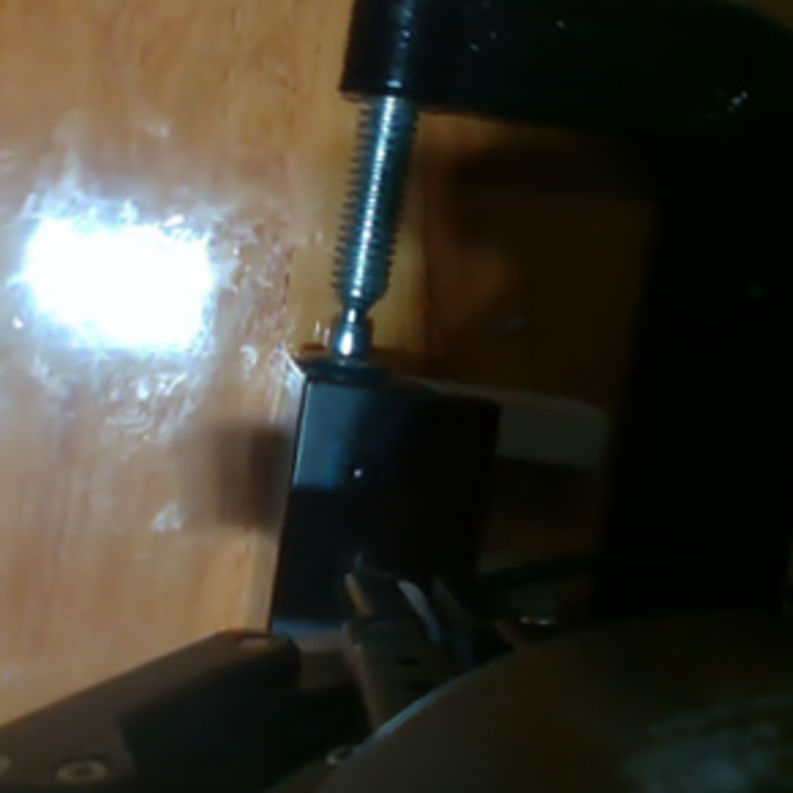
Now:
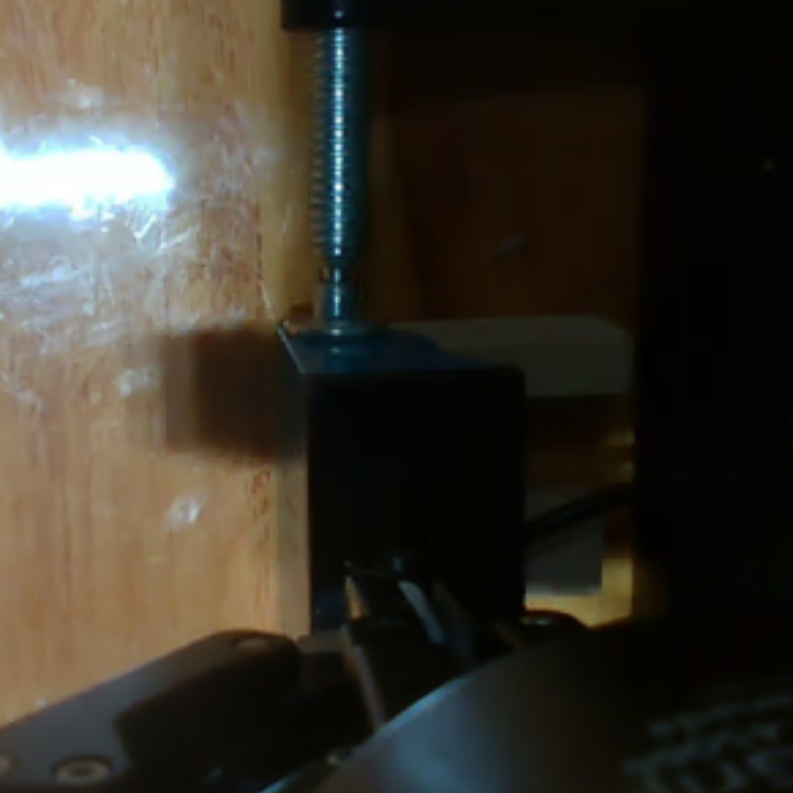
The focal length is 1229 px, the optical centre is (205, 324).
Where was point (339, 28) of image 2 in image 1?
[390, 97]
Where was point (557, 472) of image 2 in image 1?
[525, 545]
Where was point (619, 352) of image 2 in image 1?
[597, 432]
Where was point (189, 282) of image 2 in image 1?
[218, 305]
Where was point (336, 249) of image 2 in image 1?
[355, 291]
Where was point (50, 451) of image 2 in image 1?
[64, 437]
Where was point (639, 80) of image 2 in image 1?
[650, 198]
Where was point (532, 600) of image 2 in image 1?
hidden
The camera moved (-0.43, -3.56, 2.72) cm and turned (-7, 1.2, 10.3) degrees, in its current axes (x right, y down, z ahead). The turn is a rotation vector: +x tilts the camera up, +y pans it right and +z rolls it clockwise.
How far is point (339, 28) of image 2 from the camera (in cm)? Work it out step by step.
Match in image 1: (390, 97)
Lens distortion: small
Without the rotation = (390, 97) rotated by (7, -1.2, -10.3) degrees = (311, -89)
Shift in y = -89 - 28 = -117 px
Pixels from centre = -89 - 324 = -413 px
Depth = (focal length · move down - pixels from centre · move ahead) / shift = (1229 · (-3.56) - (-413) · 2.72) / (-117) = (-4375.24 - (-1123.36)) / (-117) = -3251.88 / (-117) = 27.8 cm
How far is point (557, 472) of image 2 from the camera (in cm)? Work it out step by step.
Match in image 1: (525, 545)
Lens distortion: small
Without the rotation = (525, 545) rotated by (7, -1.2, -10.3) degrees = (515, 335)
Shift in y = 335 - 472 = -137 px
Pixels from centre = 335 - 324 = 11 px
Depth = (focal length · move down - pixels from centre · move ahead) / shift = (1229 · (-3.56) - 11 · 2.72) / (-137) = (-4375.24 - 29.92) / (-137) = -4405.16 / (-137) = 32.2 cm
